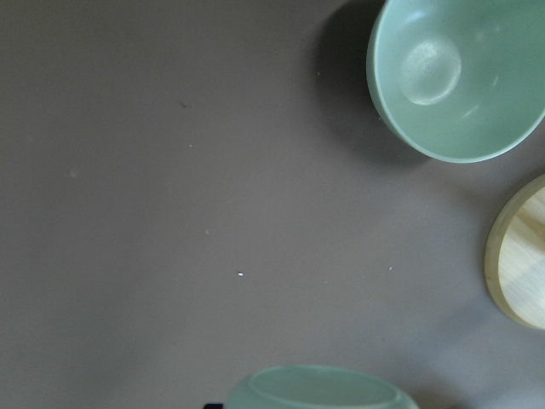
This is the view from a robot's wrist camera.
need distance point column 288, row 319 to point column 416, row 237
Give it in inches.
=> I'd say 5 in.
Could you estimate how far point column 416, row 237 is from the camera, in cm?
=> It's about 33 cm away.
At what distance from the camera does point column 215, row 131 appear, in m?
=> It's about 0.29 m away.
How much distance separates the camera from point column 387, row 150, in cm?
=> Around 31 cm.
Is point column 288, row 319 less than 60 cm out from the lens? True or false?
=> true
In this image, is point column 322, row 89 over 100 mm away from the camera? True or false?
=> true
